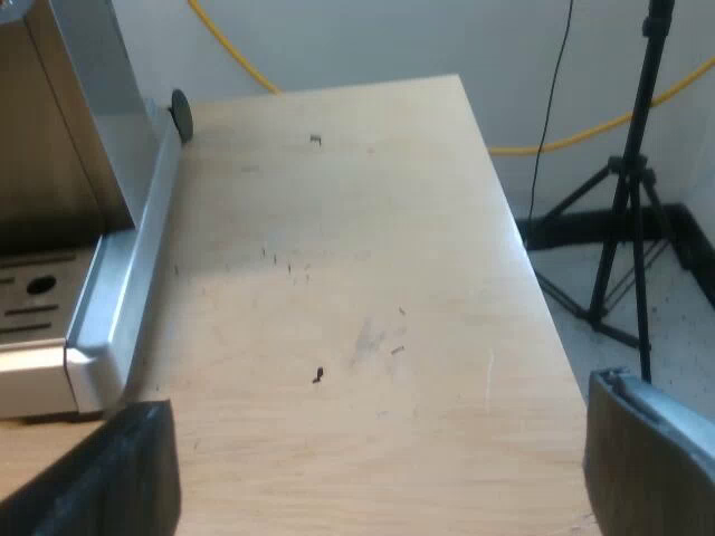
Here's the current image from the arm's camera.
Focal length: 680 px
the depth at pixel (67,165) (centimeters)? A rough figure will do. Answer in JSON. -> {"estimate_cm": 46}
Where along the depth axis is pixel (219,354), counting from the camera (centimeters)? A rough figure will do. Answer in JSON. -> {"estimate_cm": 47}
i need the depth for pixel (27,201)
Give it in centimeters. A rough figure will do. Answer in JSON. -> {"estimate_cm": 47}
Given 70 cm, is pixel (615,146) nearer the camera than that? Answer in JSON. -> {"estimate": false}
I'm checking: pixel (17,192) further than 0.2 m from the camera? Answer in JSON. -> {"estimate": true}
